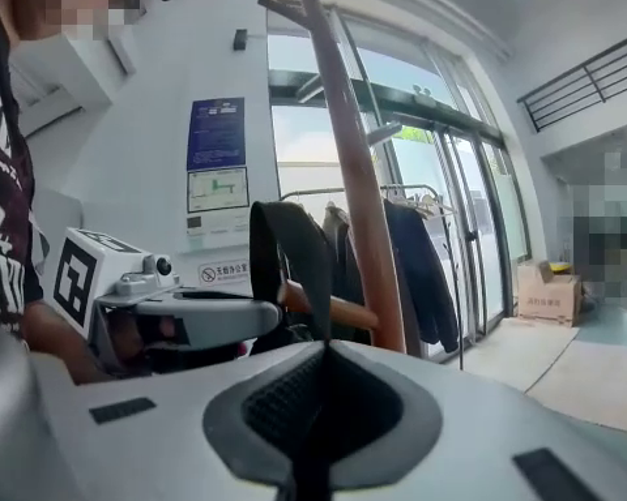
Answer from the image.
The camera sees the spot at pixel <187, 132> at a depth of 86.1 centimeters.
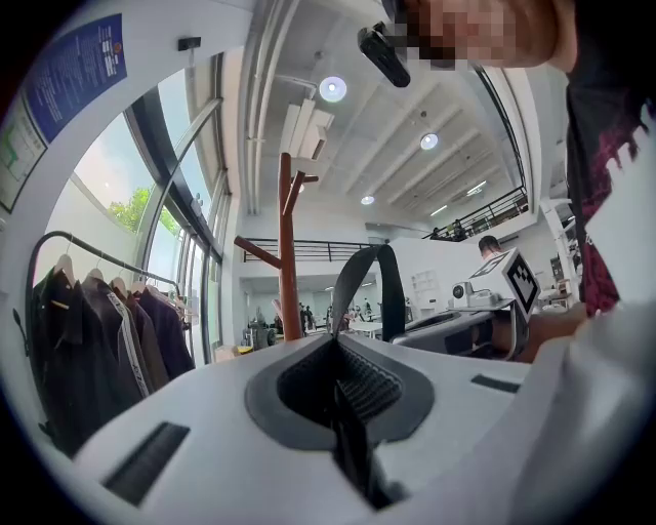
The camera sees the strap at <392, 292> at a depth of 14.9 centimeters.
